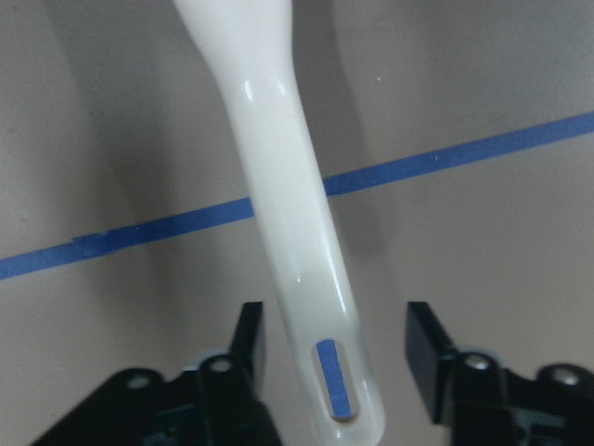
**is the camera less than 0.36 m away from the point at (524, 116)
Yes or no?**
yes

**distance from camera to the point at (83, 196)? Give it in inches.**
The point at (83, 196) sits about 7.7 in away.

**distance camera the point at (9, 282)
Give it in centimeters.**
20.6 cm.

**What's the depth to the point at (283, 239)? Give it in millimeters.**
The depth is 138 mm.

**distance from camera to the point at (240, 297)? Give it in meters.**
0.219 m, roughly.

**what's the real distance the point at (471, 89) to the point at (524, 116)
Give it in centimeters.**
roughly 3.0 cm

